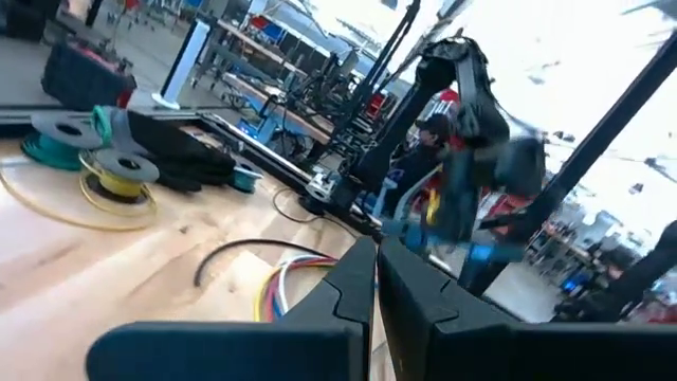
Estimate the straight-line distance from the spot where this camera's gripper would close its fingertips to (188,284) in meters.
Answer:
0.296

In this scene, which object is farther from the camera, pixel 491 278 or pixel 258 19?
pixel 258 19

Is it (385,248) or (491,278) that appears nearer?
(385,248)

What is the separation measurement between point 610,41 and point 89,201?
4591mm

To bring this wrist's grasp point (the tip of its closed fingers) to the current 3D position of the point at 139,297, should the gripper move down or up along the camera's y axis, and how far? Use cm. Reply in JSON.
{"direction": "down", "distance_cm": 7.2}

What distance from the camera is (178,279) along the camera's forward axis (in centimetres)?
34.2

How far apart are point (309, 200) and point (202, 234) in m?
0.315

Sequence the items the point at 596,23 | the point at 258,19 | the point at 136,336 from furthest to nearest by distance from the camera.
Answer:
the point at 258,19 > the point at 596,23 > the point at 136,336

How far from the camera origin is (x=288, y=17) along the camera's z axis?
14.327ft

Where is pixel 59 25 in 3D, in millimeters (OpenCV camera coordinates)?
(-2964, -1769, 3579)

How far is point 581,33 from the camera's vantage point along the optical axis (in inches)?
140.68

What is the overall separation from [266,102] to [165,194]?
6.878ft

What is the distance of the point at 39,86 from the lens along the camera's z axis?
2.764 m

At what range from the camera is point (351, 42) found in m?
4.483

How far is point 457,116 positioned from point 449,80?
0.222 meters

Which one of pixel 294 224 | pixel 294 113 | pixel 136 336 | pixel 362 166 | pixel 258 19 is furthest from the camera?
pixel 258 19

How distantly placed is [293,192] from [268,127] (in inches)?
79.81

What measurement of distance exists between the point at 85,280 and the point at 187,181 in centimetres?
24.3

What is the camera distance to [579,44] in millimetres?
3620

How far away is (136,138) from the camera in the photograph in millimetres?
488

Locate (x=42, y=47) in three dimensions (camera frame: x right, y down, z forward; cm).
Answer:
(-305.1, -150.0, 347.6)

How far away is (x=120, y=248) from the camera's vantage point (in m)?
0.335

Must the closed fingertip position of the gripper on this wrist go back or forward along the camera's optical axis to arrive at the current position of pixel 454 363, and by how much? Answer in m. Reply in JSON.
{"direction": "back", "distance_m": 0.061}

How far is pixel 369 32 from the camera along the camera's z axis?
14.602 ft

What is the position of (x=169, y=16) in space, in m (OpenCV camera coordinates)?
(-2.281, -2.364, 4.529)

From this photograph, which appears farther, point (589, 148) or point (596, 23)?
point (596, 23)

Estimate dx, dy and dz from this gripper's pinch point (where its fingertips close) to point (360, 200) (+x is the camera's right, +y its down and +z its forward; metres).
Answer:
(0.035, -0.003, 0.694)
